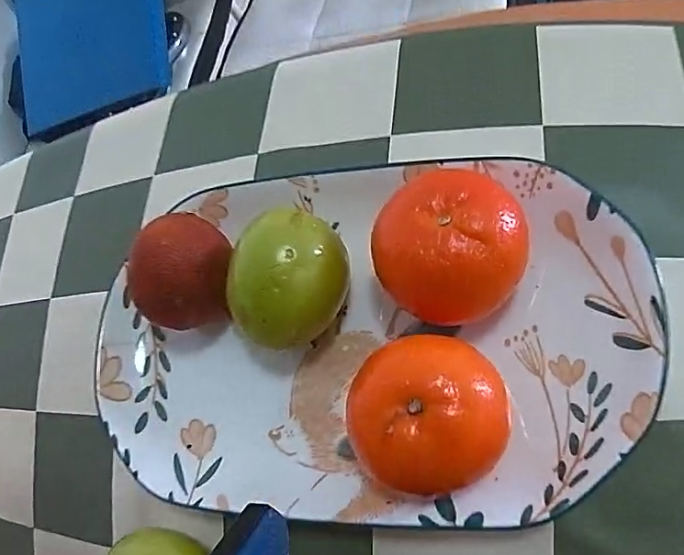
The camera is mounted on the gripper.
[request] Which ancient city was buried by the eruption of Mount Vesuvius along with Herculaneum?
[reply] Pompeii
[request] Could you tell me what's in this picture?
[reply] Two orange fruits, a green fruit and a dark red one sit on an oval plate decorated with flowers, on a green and white checkered surface.
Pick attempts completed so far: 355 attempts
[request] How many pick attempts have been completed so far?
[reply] So far, 355 attempts have been completed.
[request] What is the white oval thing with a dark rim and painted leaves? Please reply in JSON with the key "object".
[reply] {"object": "plate"}
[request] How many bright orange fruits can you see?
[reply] Two
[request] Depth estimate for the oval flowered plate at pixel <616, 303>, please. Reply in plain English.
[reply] Around 21.4 cm.
